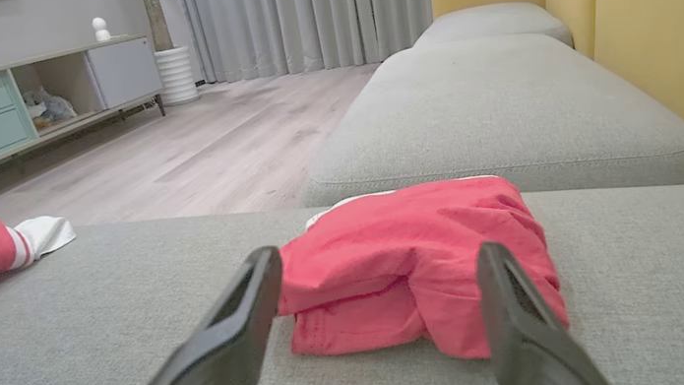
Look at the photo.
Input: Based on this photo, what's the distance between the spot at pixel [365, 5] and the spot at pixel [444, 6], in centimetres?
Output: Roughly 96.3 centimetres.
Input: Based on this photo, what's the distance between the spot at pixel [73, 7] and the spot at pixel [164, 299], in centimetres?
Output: Roughly 314.0 centimetres.
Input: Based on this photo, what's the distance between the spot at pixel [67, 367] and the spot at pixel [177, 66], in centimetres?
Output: Roughly 325.6 centimetres.
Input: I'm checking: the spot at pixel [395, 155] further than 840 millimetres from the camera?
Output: nope
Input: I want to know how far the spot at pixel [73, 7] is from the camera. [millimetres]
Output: About 2923 millimetres.
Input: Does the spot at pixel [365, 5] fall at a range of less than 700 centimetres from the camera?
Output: yep
